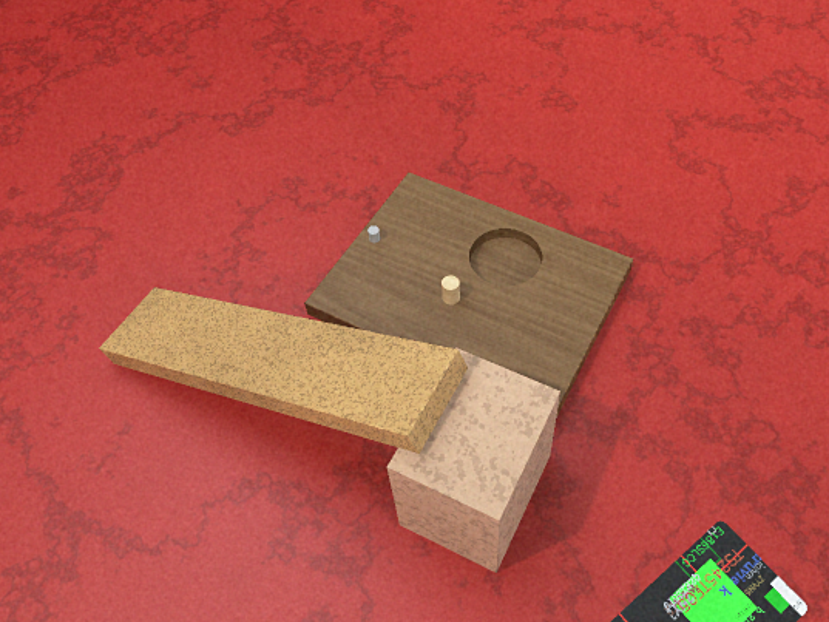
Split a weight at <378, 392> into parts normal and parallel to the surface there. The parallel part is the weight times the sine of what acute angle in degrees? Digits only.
20
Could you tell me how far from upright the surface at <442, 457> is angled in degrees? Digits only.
90
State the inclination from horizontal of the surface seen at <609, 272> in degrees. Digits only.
0
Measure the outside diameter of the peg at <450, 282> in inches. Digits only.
0.4
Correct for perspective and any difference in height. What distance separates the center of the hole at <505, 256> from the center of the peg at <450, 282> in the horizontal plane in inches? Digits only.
1.8
